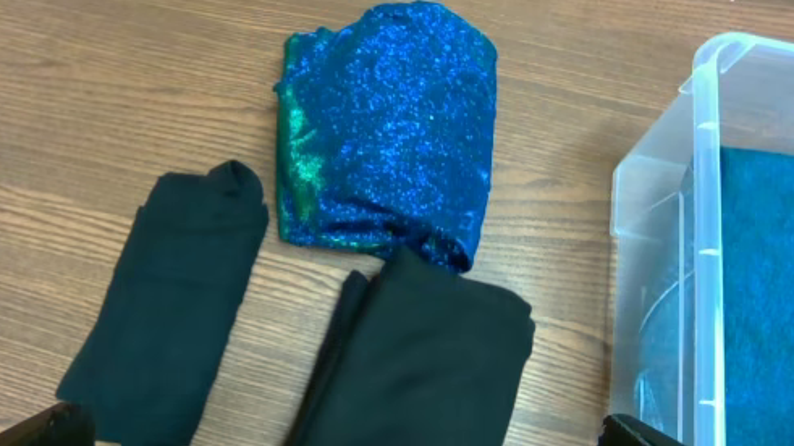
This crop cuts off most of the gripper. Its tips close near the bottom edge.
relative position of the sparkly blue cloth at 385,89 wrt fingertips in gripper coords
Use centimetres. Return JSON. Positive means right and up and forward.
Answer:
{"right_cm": 3.1, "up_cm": 0.8, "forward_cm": 31.6}
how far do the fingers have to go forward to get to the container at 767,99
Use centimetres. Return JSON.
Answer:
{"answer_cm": 29.0}
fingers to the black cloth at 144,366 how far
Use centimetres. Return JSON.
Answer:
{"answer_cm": 29.3}
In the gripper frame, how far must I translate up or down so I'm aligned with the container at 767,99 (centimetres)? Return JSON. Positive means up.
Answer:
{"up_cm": 0.7}
